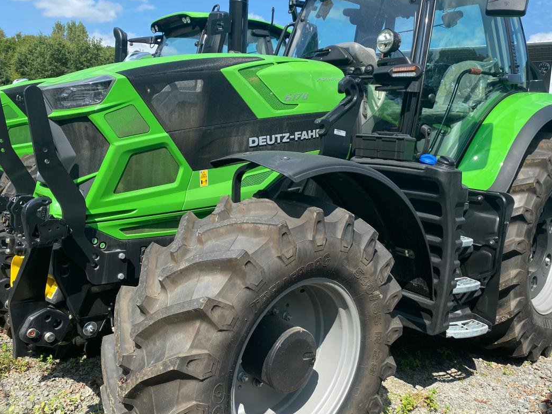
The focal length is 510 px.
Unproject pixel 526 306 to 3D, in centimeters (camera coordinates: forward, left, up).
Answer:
(339, -169, -67)

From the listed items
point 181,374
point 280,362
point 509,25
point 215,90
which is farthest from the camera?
point 509,25

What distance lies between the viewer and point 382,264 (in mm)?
2381

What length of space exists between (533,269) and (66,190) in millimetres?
3397

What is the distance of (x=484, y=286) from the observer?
10.5 ft

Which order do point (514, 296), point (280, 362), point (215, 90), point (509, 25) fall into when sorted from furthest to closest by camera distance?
1. point (509, 25)
2. point (514, 296)
3. point (215, 90)
4. point (280, 362)

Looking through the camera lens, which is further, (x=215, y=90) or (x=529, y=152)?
(x=529, y=152)

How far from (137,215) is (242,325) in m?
0.89

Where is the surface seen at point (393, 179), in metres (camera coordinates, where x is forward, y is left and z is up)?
(3.01, -0.70, 0.17)

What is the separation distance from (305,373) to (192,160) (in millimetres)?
1177

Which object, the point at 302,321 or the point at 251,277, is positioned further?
the point at 302,321

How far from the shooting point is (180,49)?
8078 millimetres

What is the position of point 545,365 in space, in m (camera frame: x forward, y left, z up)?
(3.63, -1.93, -1.14)

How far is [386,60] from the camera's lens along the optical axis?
302 cm

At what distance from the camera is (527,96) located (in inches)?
150

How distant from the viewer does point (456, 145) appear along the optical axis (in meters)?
3.47

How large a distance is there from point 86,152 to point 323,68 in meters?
1.50

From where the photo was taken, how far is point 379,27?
334 centimetres

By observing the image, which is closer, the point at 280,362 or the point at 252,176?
the point at 280,362

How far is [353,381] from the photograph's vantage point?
7.90ft

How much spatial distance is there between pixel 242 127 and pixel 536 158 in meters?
2.11

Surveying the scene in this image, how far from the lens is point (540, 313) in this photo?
3.73 metres

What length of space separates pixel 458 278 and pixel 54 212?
2.29m
